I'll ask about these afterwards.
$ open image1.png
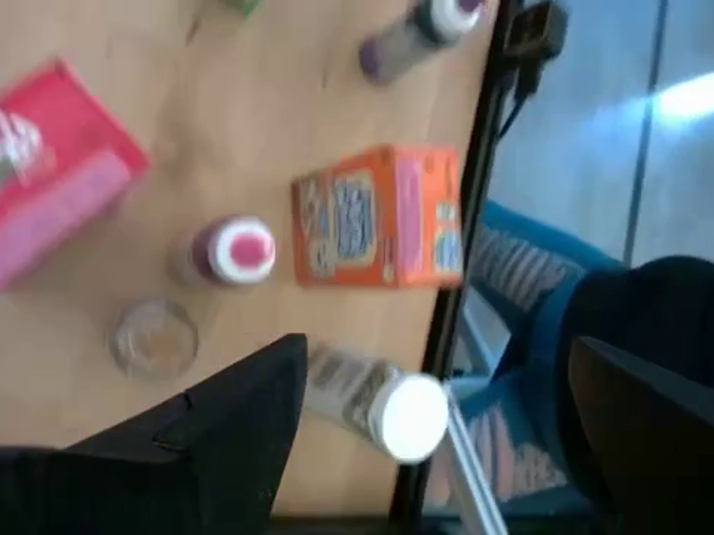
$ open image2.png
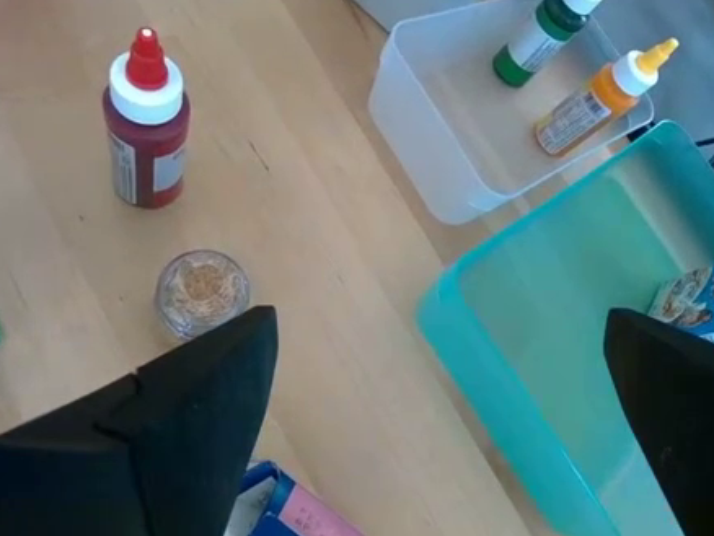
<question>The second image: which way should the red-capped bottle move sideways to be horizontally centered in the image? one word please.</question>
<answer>right</answer>
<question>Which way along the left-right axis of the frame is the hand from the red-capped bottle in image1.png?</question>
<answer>right</answer>
